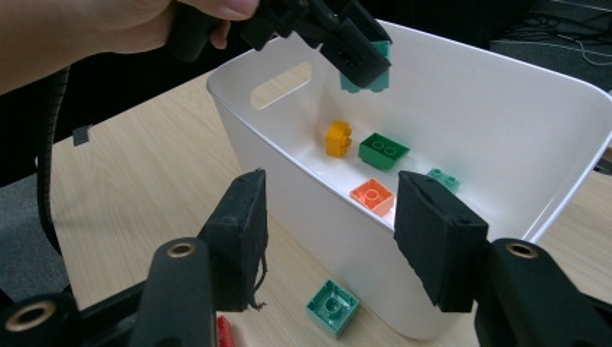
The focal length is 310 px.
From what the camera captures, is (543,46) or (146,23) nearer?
(146,23)

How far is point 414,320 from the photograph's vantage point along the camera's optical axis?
20.7 centimetres

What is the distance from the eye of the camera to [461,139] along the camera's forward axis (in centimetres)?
30.4

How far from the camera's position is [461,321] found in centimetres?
25.1

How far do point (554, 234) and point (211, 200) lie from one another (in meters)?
0.355

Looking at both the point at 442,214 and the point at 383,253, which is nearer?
the point at 442,214

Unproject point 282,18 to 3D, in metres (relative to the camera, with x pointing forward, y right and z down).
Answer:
(0.155, -0.011, -0.077)

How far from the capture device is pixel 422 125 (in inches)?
13.08

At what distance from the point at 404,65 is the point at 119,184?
14.60 inches

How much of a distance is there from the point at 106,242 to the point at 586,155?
42.9 cm

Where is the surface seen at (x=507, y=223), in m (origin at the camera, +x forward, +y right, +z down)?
(0.287, 0.186, 0.046)

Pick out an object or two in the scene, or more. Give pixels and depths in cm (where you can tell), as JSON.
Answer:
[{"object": "orange brick", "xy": [373, 195], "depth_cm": 31.5}, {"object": "dark green brick", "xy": [384, 151], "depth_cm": 35.3}, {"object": "small teal brick", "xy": [442, 178]}]

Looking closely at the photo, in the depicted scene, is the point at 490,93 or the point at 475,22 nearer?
the point at 490,93

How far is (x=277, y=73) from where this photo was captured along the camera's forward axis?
319mm

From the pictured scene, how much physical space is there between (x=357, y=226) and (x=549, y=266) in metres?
0.118

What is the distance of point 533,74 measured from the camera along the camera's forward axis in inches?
8.94

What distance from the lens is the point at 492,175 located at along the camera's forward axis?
0.960 ft

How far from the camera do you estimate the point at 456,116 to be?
0.296 m
